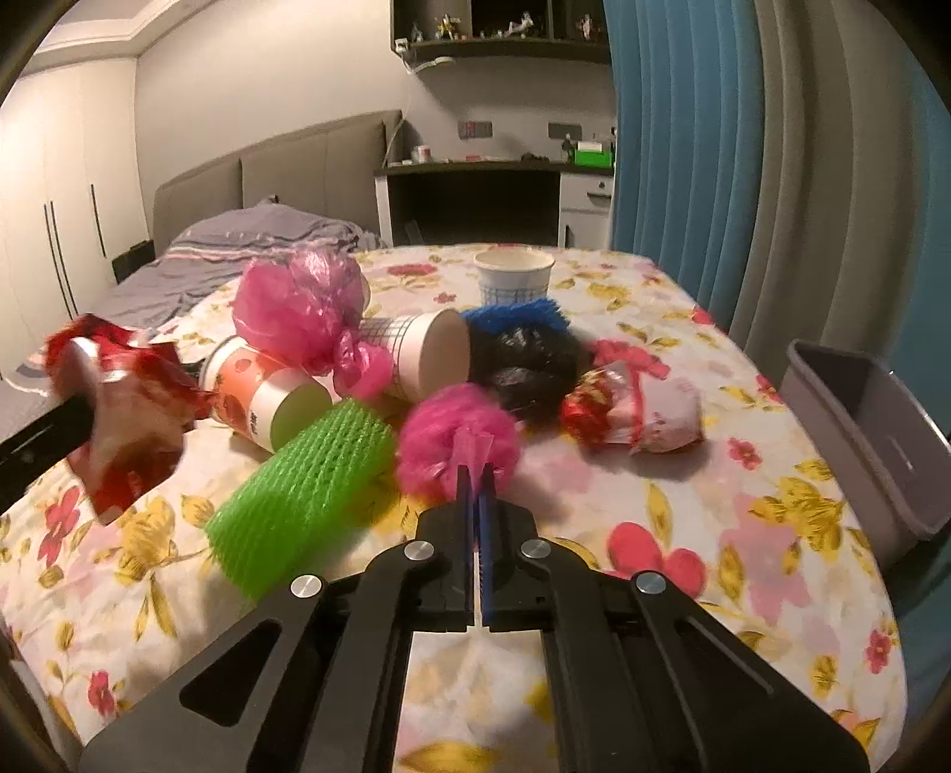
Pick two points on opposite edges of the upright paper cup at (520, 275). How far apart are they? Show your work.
Actual span ~ 6.0 cm
Opposite edges: (478, 277), (549, 274)
Span in the image = sqrt((549 - 478)**2 + (277 - 274)**2) = 71 px
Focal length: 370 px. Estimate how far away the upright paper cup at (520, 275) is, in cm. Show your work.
Depth = focal length * actual span / span in the image = 370 * 6.0 / 71 = 31.3 cm
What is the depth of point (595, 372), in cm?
21.8
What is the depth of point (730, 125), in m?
0.394
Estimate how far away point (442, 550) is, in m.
0.083
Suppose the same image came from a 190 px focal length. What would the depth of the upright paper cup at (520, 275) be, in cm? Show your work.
Depth = focal length * actual span / span in the image = 190 * 6.0 / 71 = 16.1 cm
